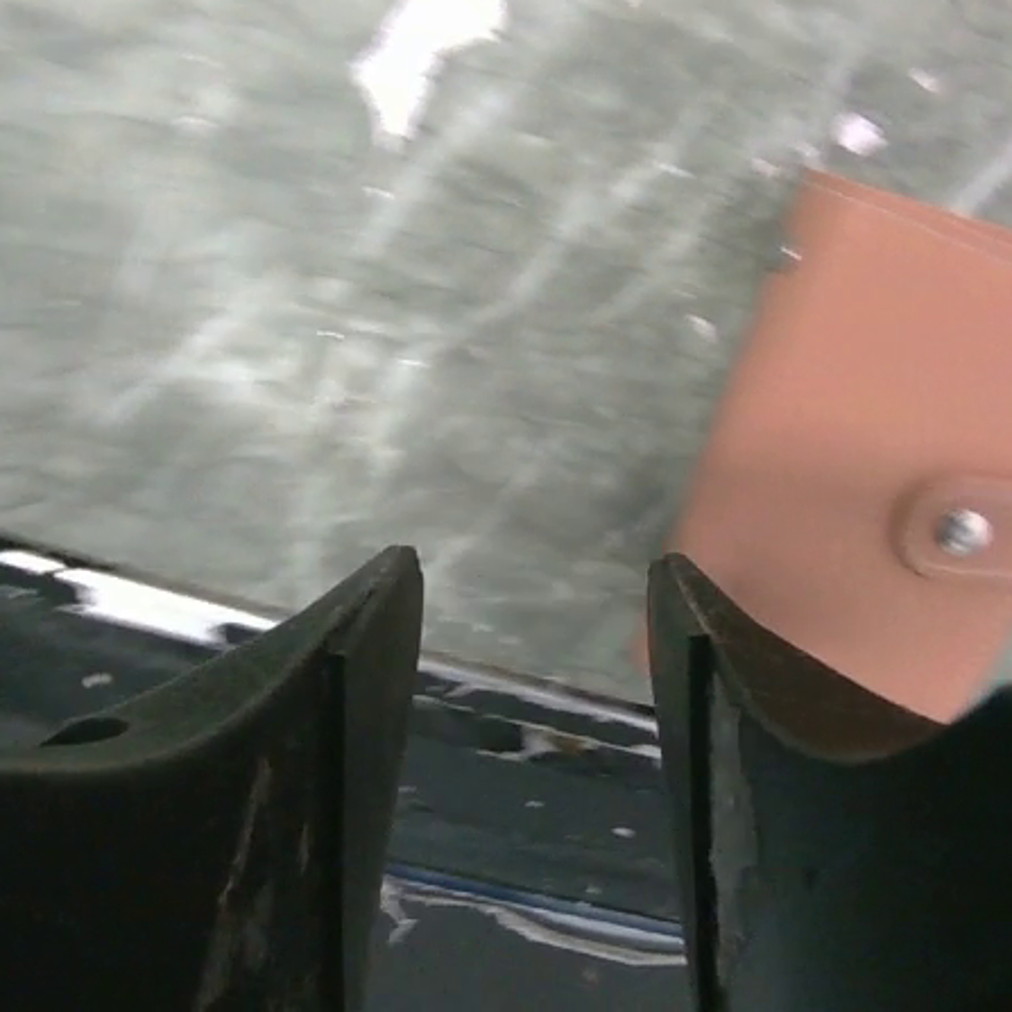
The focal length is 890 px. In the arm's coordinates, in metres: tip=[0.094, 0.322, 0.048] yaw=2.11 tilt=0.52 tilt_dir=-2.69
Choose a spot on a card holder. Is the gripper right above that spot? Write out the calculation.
Card holder: at (915, 469)
Where the gripper would land: (545, 468)
Error right in the image ≈ 0.071 m
Error up in the image ≈ 0.006 m
Image right, in the arm's axes = (cos(yaw), sin(yaw)) = (cos(2.11), sin(2.11)) = (-0.513, 0.858)
Image up, in the arm's axes = (-sin(yaw), cos(yaw)) = (-0.858, -0.513)
Move = error right × image right + error up × image up = 0.071 × (-0.513, 0.858) + 0.006 × (-0.858, -0.513) = (-0.042, 0.058) m
New position = tip + move = (0.094, 0.322) + (-0.042, 0.058) = (0.052, 0.380) m
Length of the move = √((-0.042)² + 0.058²) = 0.072 m
Lined up (within 0.02 m)? 0.072 ≥ 0.02, so no
